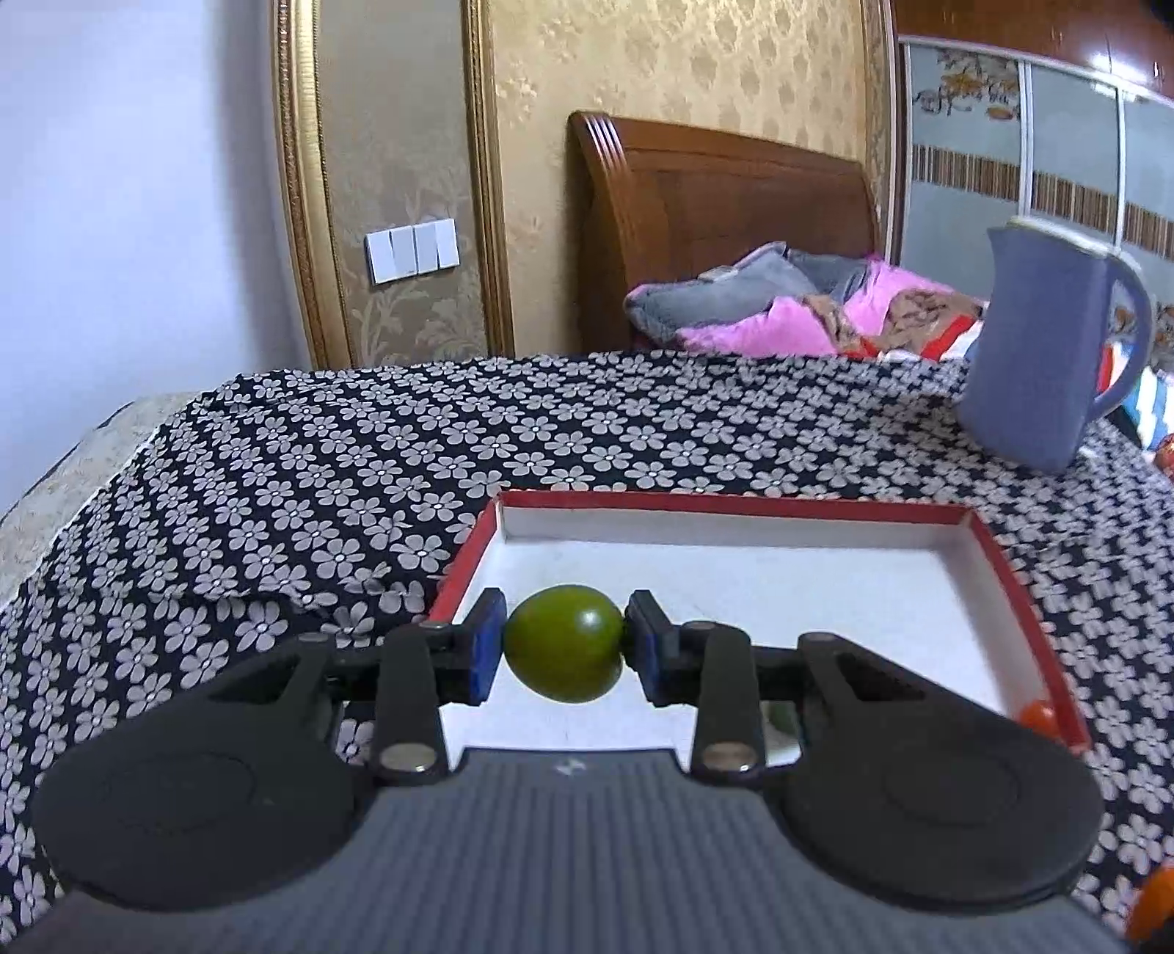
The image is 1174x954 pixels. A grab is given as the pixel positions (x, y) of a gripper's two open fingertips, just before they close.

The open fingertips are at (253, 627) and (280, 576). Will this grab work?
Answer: Yes

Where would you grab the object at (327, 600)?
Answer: [[266, 633], [292, 572]]

